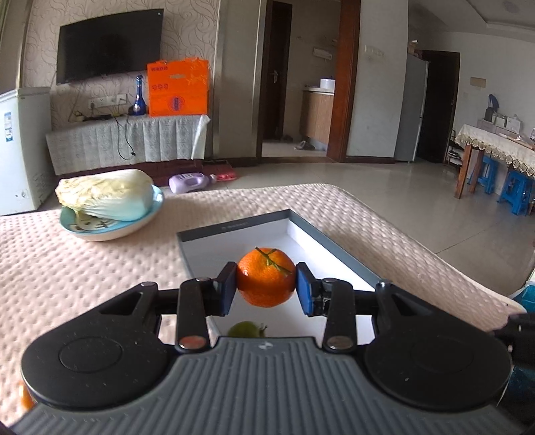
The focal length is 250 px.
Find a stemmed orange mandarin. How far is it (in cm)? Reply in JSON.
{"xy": [266, 277], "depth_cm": 13.4}
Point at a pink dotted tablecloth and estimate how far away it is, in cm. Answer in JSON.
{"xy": [84, 268], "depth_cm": 27.2}
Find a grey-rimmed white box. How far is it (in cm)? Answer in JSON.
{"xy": [338, 258], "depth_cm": 29.6}
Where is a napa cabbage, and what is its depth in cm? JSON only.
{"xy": [104, 194], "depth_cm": 34.0}
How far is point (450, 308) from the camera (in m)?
0.240
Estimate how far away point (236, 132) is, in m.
2.105
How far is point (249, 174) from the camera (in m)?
2.115
